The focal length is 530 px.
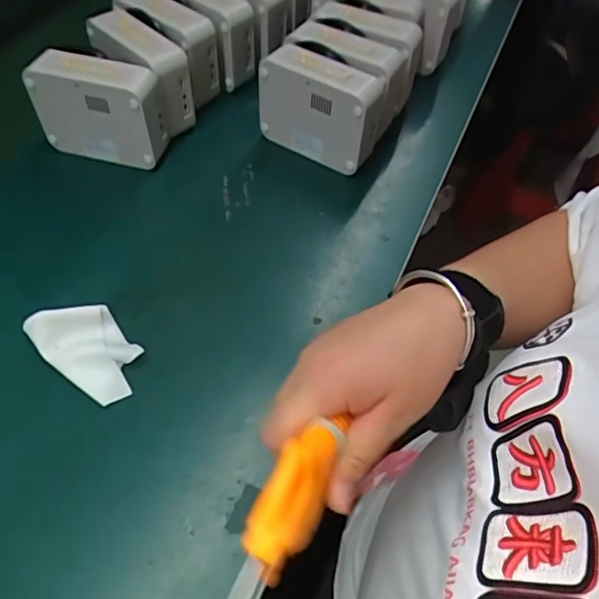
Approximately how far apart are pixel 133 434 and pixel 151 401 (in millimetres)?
30

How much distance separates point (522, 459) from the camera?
274 millimetres

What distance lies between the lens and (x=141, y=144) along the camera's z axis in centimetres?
55.2

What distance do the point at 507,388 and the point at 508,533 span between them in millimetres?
78

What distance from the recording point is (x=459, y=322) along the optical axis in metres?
0.302

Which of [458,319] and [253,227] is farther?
[253,227]

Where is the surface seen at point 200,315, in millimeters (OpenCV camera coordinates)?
(-94, 15, 507)

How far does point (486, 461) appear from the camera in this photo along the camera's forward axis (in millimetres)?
294

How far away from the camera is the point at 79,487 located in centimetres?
39.3

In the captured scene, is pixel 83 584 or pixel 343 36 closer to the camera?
pixel 83 584

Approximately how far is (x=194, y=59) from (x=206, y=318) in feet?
0.938

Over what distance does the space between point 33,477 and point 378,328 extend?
0.283m

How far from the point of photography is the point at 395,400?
280 mm

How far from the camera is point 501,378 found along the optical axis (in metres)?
0.310

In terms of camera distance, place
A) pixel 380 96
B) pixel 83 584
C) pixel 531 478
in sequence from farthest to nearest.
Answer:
1. pixel 380 96
2. pixel 83 584
3. pixel 531 478

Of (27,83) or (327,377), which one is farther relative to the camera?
(27,83)

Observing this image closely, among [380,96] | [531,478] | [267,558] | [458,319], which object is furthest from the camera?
[380,96]

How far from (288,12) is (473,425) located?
522 millimetres

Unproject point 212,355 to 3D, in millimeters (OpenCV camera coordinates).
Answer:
(-81, 52, 496)

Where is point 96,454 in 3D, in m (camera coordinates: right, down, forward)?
(-0.156, 0.119, 0.408)

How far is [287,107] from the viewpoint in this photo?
548 millimetres

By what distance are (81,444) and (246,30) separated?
46.3 centimetres

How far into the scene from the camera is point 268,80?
0.543 metres
